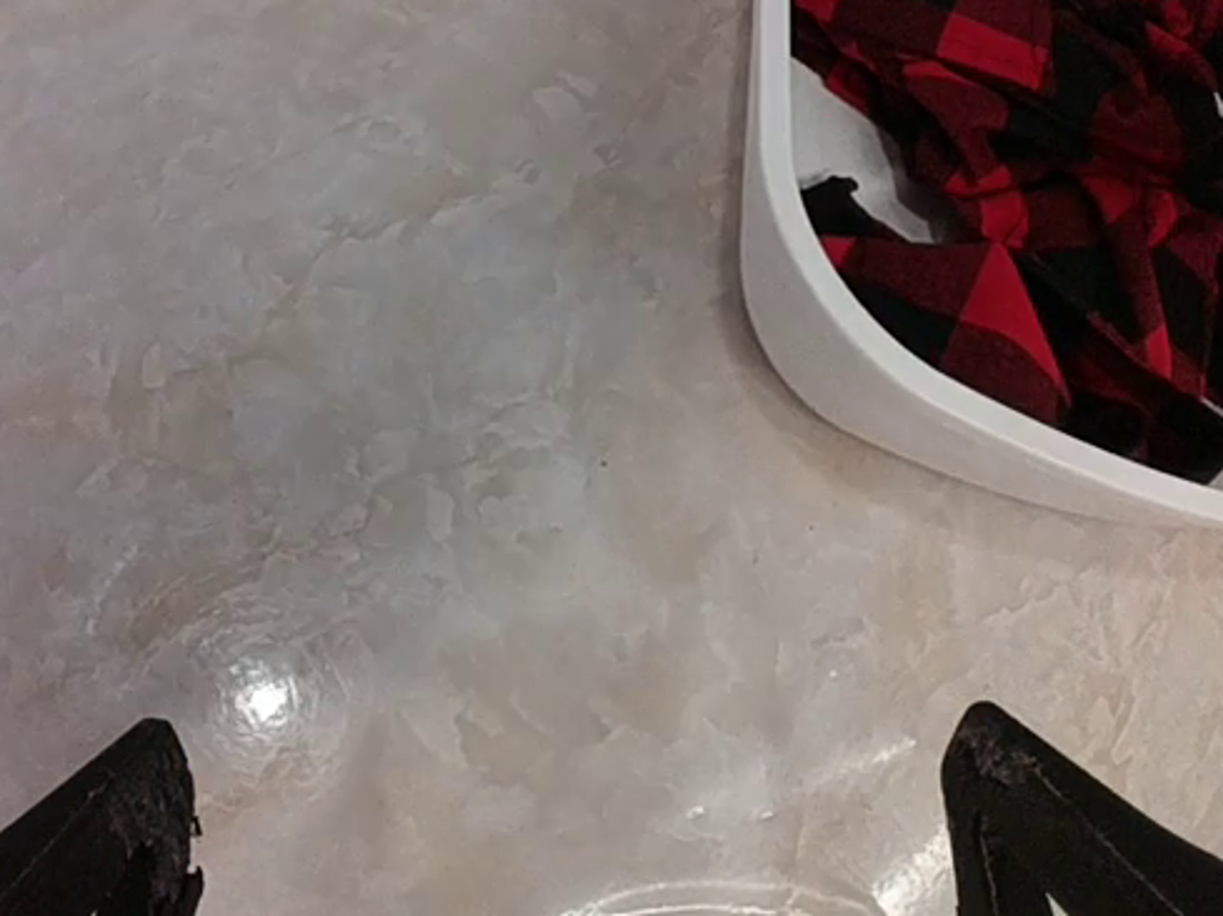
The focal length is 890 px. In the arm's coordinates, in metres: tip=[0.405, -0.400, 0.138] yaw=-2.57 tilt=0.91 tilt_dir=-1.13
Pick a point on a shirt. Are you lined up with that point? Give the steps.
Shirt: pixel (1006, 33)
Where the gripper would land if lowered vertically: (480, 750)
Gap right in the image ≈ 0.167 m
Gap up in the image ≈ 0.209 m
Image right, in the arm's axes = (cos(yaw), sin(yaw)) = (cos(-2.57), sin(-2.57)) = (-0.841, -0.541)
Image up, in the arm's axes = (-sin(yaw), cos(yaw)) = (0.541, -0.841)
Move = gap right × image right + gap up × image up = 0.167 × (-0.841, -0.541) + 0.209 × (0.541, -0.841) = (-0.027, -0.266) m
Target = tip + move = (0.405, -0.400) + (-0.027, -0.266) = (0.378, -0.666) m
Length of the move = √((-0.027)² + (-0.266)²) = 0.267 m
Lined up (within 0.02 m)? 0.267 ≥ 0.02, so no
